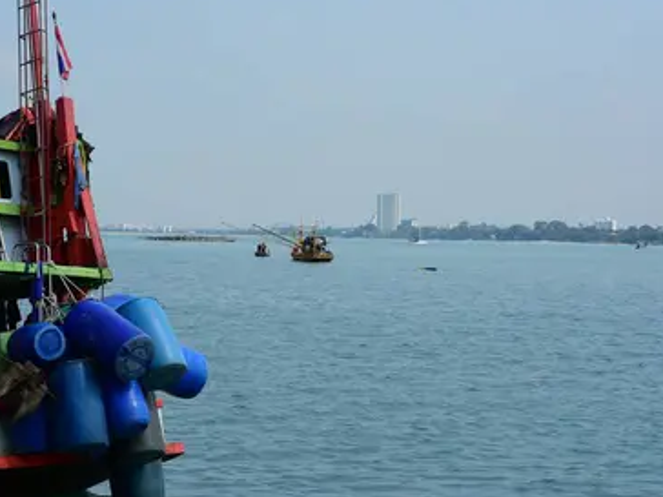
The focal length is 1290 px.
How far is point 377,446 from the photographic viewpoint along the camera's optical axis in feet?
78.4

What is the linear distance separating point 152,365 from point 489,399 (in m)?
16.8

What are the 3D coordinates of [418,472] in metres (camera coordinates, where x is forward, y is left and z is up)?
(21.44, -1.43, -3.71)

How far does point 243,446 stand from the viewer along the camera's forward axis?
23.6 metres

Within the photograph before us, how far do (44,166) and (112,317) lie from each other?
321 cm

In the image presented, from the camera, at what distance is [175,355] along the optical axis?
1596 cm

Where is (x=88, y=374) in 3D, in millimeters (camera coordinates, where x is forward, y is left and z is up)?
(15389, 2932, -1517)

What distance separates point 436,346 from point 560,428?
18719mm

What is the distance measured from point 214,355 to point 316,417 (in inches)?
511

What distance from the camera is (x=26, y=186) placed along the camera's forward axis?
58.8 feet

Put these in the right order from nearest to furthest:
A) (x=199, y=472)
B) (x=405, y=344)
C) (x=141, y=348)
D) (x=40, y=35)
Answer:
(x=141, y=348) → (x=40, y=35) → (x=199, y=472) → (x=405, y=344)

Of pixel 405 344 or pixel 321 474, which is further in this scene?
pixel 405 344

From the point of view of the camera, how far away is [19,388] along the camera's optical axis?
15198 millimetres

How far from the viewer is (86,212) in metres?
17.9

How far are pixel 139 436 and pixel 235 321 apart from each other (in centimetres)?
4020

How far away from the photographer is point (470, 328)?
54.7 m

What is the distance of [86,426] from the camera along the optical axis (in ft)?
49.9

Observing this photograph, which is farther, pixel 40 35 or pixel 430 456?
pixel 430 456

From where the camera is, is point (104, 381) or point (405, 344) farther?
point (405, 344)

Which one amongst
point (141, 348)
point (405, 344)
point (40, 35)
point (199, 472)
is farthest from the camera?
point (405, 344)

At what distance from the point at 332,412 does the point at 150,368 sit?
13.2 m

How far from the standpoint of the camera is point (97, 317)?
51.1 feet

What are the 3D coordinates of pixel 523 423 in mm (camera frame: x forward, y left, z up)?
(27278, -4024, -3669)
